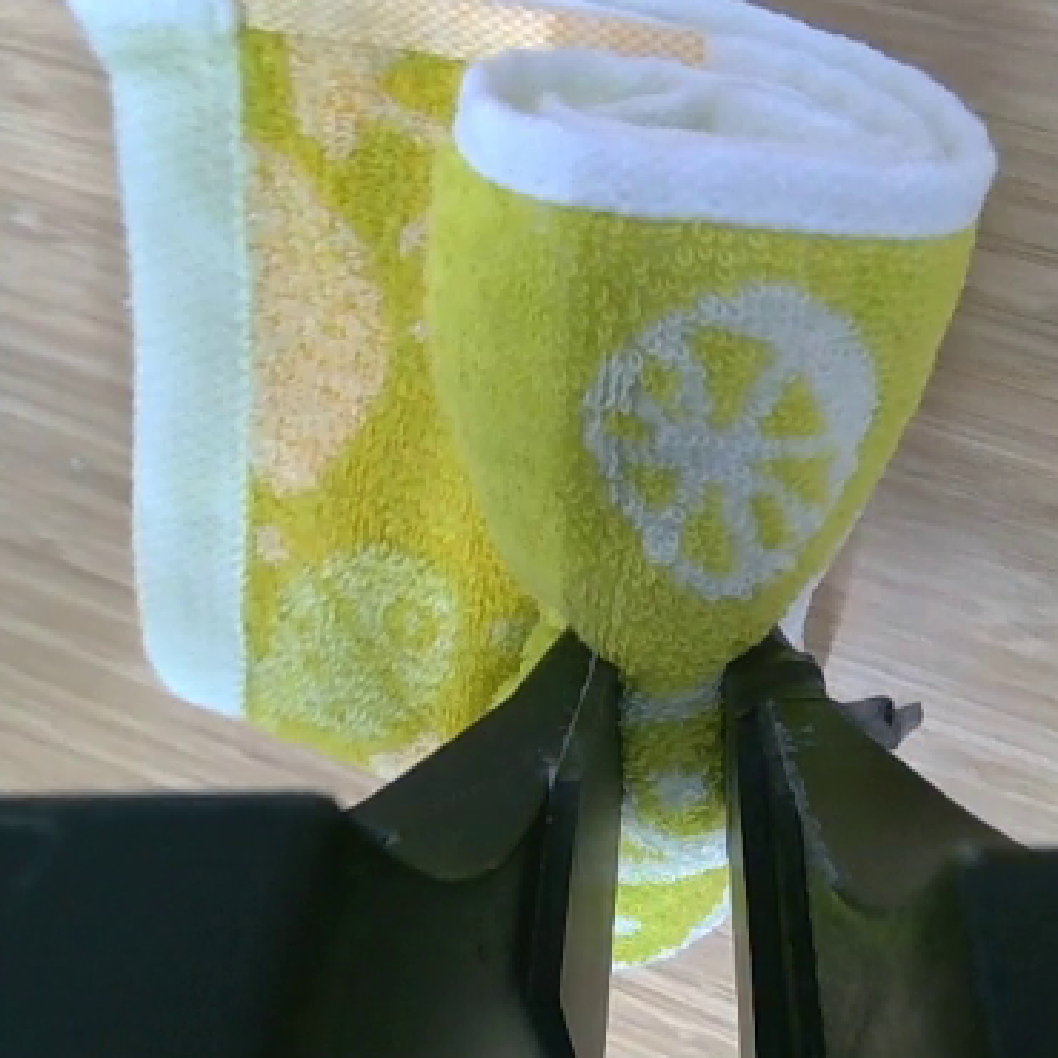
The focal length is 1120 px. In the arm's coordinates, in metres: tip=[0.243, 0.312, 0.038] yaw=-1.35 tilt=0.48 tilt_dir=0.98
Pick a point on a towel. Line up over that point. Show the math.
Towel: pixel (550, 267)
Where the gripper would land: (734, 542)
Offset right in the image ≈ -0.006 m
Offset up in the image ≈ 0.056 m
Image right, in the arm's axes = (cos(yaw), sin(yaw)) = (cos(-1.35), sin(-1.35)) = (0.219, -0.976)
Image up, in the arm's axes = (-sin(yaw), cos(yaw)) = (0.976, 0.219)
Move = offset right * image right + offset up * image up = -0.006 * (0.219, -0.976) + 0.056 * (0.976, 0.219) = (0.053, 0.018) m
Goal = tip + move = (0.243, 0.312) + (0.053, 0.018) = (0.296, 0.330) m
Length of the move = sqrt(0.053^2 + 0.018^2) = 0.056 m
Lined up before moving (within 0.02 m)? 0.056 >= 0.02, so no
